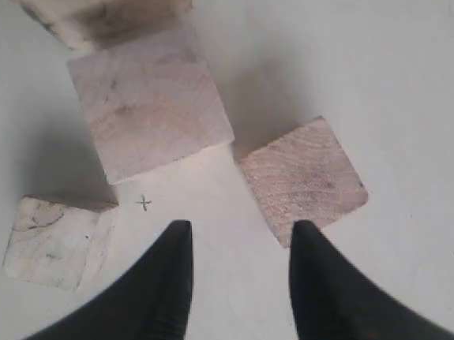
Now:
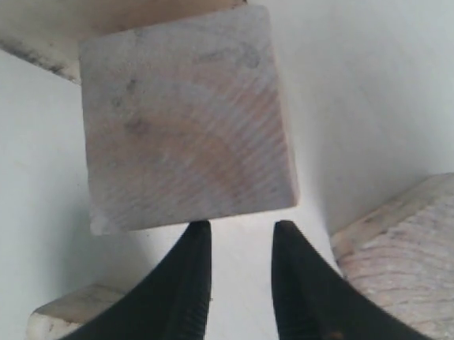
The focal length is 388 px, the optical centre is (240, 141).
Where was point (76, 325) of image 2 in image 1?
[60, 205]
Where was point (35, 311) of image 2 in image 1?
[25, 196]
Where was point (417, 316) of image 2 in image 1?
[279, 191]
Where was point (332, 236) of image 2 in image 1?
[236, 160]
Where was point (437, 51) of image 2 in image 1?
[312, 45]
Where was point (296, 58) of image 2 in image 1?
[222, 38]
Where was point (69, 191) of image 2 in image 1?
[39, 120]
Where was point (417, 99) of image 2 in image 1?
[297, 75]
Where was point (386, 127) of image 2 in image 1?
[277, 91]
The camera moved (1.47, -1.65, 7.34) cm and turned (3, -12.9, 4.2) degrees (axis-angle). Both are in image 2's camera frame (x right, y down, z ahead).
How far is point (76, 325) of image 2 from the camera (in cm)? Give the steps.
Same point in image 1: (60, 205)
Lens distortion: small
With the camera's turn undone = (60, 205) rotated by (-3, 12.9, -4.2) degrees = (162, 230)
Shift in y = 230 - 325 = -95 px
Pixels from centre = 230 - 141 = 89 px
Depth = (focal length * move down - pixels from centre * move ahead) / shift = (388 * (-1.65) - 89 * 7.34) / (-95) = (-640.2 - 653.26) / (-95) = -1293.46 / (-95) = 13.6 cm
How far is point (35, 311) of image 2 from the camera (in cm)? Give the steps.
Same point in image 1: (25, 196)
Lens distortion: small
With the camera's turn undone = (25, 196) rotated by (-3, 12.9, -4.2) degrees = (131, 222)
Shift in x = 131 - 35 = 96 px
Pixels from centre = 131 - 240 = -109 px
Depth = (focal length * move right - pixels from centre * move ahead) / shift = (388 * 1.47 - (-109) * 7.34) / 96 = (570.36 - (-800.06)) / 96 = 1370.42 / 96 = 14.3 cm
